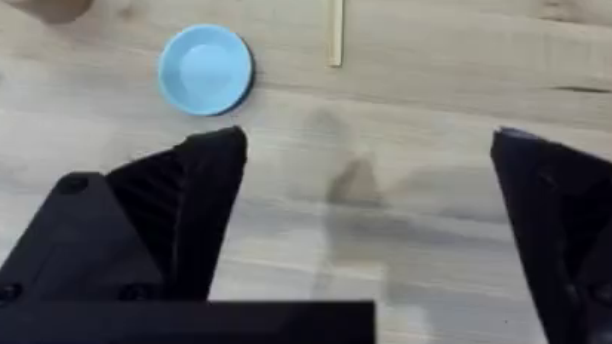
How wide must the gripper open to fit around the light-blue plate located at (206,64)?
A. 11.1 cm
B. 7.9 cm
B
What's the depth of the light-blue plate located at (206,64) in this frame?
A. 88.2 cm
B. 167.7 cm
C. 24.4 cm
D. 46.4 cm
D
